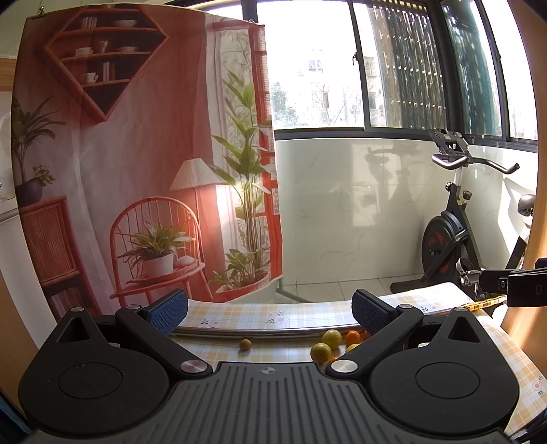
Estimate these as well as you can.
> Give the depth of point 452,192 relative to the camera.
1.14 meters.
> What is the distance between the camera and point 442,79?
1.37 meters.
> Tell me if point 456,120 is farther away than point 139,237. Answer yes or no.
Yes.
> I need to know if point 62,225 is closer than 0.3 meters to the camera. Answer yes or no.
No.
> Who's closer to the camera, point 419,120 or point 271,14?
Point 271,14.
